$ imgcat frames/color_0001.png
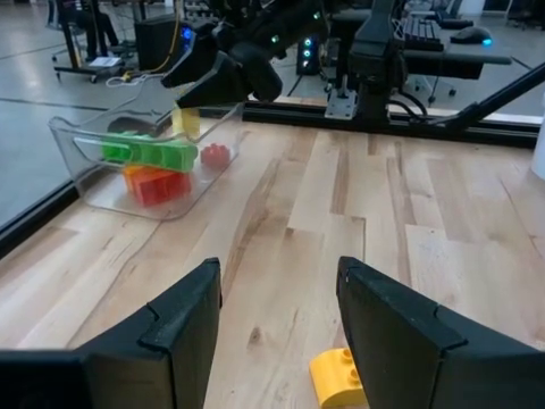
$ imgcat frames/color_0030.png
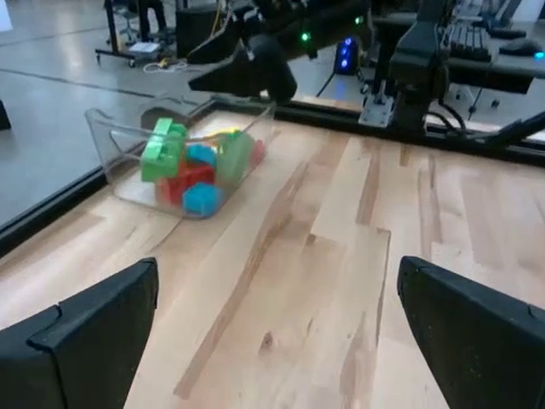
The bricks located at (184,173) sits 40.6 centimeters from the camera.
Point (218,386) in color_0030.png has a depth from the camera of 25.6 centimeters.
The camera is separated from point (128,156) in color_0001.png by 38.2 centimeters.
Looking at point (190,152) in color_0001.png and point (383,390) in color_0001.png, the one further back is point (190,152) in color_0001.png.
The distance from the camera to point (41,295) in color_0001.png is 31.8 centimeters.
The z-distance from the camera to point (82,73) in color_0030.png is 378.7 centimeters.
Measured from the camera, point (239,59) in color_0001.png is 36.8 centimeters away.
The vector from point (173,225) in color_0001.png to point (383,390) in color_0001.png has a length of 36.4 centimeters.
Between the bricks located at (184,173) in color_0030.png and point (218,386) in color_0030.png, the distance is 23.0 centimeters.
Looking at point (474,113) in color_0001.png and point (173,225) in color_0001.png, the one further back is point (474,113) in color_0001.png.
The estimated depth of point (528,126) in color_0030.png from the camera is 59.5 centimeters.
